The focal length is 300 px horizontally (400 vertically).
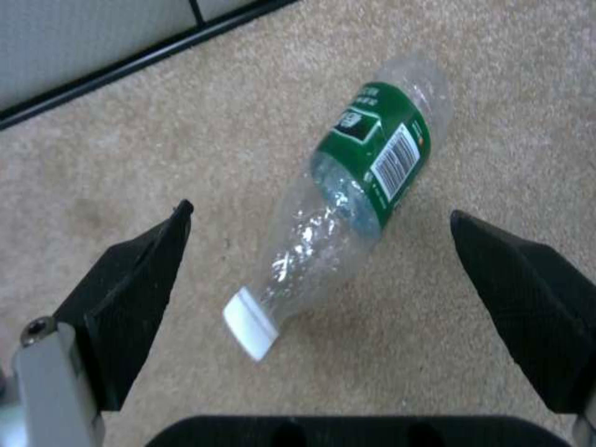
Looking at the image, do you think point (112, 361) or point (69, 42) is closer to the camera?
point (112, 361)

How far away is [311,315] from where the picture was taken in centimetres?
20.0

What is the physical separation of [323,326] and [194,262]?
0.342 feet

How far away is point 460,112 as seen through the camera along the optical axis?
228 mm

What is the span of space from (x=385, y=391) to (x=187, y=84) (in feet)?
0.871

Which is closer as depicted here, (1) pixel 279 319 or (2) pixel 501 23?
(1) pixel 279 319

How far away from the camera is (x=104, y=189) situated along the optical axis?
0.871 ft

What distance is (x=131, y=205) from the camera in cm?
25.6

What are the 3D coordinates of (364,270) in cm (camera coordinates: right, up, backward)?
(4.4, -2.4, -20.4)

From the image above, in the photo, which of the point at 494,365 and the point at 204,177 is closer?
the point at 494,365

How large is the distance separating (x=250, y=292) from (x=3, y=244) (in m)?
0.244

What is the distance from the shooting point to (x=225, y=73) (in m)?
0.290

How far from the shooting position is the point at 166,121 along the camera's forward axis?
281 millimetres

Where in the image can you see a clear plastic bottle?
(347, 210)

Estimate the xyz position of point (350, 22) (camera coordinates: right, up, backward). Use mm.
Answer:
(47, 138, -275)

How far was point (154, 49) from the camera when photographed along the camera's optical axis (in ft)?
1.021

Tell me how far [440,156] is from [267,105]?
0.147m

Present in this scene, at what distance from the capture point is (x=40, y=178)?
0.279m
